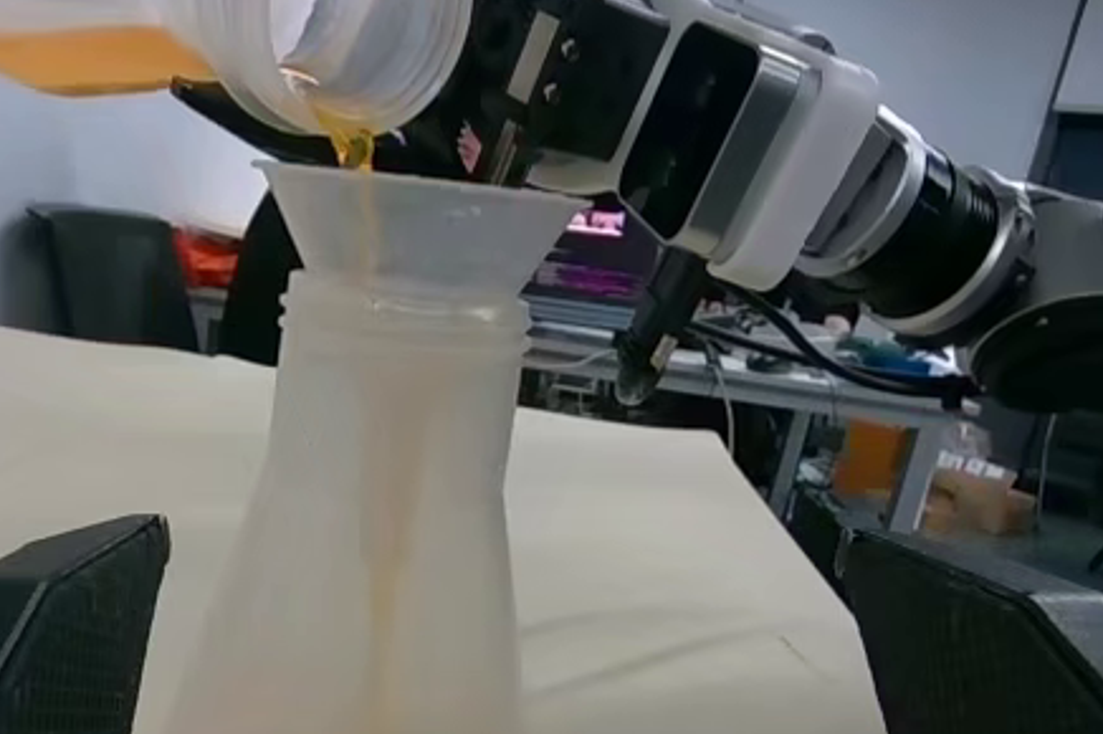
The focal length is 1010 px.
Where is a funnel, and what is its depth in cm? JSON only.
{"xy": [357, 223], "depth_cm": 14.9}
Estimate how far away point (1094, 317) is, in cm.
32.4
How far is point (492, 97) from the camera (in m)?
0.218
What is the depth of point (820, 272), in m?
0.312
